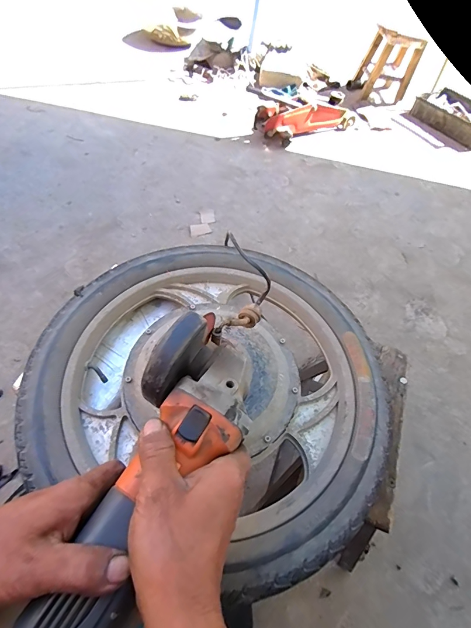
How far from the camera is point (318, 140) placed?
1300mm

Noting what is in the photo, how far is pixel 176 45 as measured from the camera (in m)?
1.63

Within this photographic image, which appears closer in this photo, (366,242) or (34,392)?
(34,392)

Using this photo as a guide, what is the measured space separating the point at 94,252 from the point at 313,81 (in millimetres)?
1263

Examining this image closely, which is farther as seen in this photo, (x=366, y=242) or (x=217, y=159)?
(x=217, y=159)

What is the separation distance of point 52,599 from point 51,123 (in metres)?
1.43

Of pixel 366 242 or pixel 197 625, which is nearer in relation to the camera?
pixel 197 625

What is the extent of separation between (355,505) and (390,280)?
28.19 inches

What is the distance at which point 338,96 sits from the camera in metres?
1.30

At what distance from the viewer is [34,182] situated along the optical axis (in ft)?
3.44

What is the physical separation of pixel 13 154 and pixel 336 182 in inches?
40.98

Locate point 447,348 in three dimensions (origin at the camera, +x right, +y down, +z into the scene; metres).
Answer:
(0.505, 0.081, 0.847)

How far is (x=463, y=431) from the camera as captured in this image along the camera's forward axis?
2.440 feet

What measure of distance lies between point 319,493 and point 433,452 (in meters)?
0.46

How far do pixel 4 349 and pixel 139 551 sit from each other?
0.68m

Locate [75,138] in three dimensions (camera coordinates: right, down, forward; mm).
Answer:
(-546, -596, 1210)

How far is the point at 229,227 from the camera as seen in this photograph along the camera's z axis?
1.02 m

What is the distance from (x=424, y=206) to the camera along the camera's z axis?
113.7cm

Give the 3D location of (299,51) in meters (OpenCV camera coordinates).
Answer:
(0.283, -1.160, 1.573)

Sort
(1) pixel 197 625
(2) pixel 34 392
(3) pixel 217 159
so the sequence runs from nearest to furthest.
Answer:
1. (1) pixel 197 625
2. (2) pixel 34 392
3. (3) pixel 217 159

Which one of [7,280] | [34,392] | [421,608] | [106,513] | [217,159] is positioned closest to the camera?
[106,513]

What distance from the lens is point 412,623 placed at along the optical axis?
1.861 ft

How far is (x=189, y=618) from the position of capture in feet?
0.65
